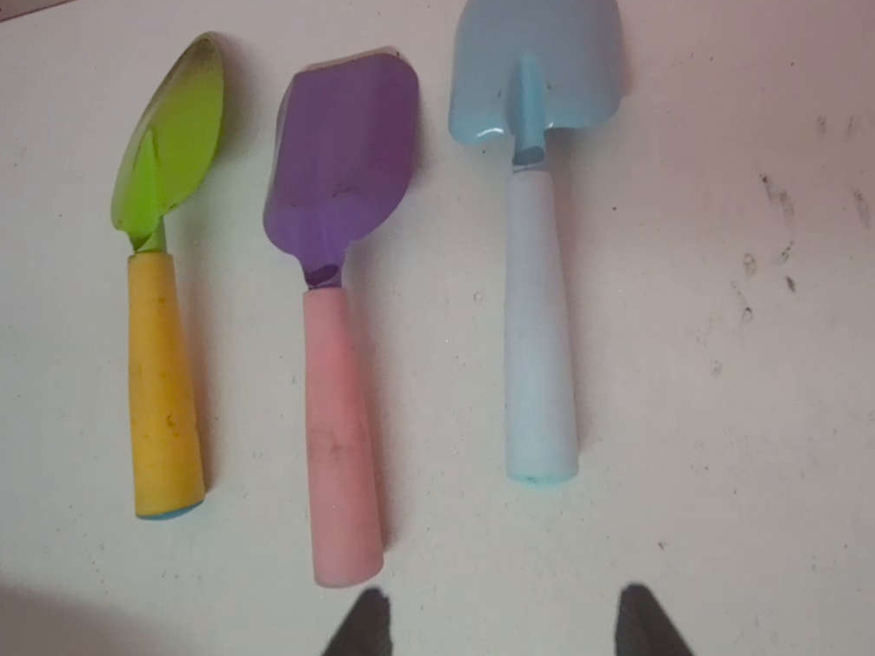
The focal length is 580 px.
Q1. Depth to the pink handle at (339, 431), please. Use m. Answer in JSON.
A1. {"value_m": 0.213}

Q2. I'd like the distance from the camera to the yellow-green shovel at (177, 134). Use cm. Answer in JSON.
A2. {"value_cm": 25.9}

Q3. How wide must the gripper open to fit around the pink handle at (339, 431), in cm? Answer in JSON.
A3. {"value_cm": 2.3}

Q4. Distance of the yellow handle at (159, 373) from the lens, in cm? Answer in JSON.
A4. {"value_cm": 23.8}

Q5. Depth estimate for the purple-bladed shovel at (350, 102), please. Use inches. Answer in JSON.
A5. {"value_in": 9.7}

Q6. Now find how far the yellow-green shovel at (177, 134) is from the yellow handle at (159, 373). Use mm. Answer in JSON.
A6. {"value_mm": 98}

